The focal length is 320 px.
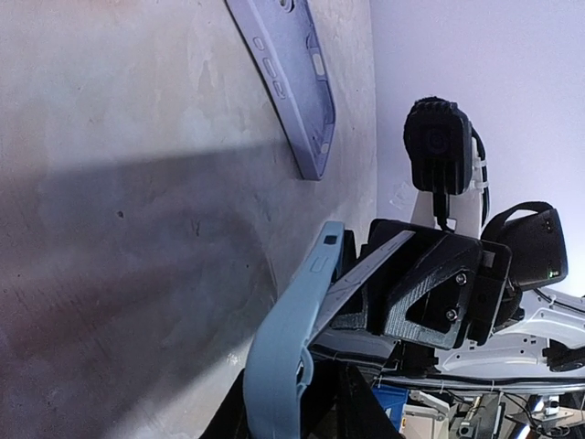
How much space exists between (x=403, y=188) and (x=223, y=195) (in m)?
0.62

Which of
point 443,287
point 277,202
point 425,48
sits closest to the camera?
point 443,287

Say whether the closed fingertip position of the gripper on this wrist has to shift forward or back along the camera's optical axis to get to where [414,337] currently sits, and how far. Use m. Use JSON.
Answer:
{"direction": "forward", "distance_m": 0.048}

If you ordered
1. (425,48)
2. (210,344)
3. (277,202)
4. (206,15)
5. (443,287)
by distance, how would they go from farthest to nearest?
(425,48) > (277,202) > (443,287) > (210,344) > (206,15)

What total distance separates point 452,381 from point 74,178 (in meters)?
0.93

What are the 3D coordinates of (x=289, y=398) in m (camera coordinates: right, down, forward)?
(-0.001, 0.035, 0.058)

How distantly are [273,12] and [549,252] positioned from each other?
253mm

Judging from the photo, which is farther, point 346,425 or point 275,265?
point 275,265

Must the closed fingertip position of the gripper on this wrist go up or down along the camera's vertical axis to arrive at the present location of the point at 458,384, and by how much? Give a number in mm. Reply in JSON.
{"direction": "down", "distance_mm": 391}

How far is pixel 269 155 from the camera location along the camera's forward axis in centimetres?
17.0

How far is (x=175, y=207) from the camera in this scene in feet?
0.34

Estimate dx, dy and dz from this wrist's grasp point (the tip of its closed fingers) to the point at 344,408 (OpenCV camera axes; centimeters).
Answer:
(1.1, -0.5, -2.6)

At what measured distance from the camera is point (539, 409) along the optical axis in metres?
0.62

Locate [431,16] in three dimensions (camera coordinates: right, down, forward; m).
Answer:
(0.301, -0.444, 0.561)

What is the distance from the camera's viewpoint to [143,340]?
9.1cm

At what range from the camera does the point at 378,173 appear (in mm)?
697

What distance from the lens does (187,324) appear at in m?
0.11

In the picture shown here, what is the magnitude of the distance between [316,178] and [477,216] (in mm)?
111

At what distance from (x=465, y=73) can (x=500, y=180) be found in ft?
0.79

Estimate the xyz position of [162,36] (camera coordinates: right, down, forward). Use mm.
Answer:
(-43, -60, 88)

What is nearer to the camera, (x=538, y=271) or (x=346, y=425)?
(x=346, y=425)

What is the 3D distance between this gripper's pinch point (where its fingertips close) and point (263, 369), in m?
0.04

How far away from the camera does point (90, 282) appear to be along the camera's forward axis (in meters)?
0.07

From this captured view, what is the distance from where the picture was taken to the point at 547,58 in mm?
485

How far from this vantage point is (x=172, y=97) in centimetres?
9.7

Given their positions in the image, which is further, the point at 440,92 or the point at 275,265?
the point at 440,92

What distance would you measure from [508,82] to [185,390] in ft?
2.46
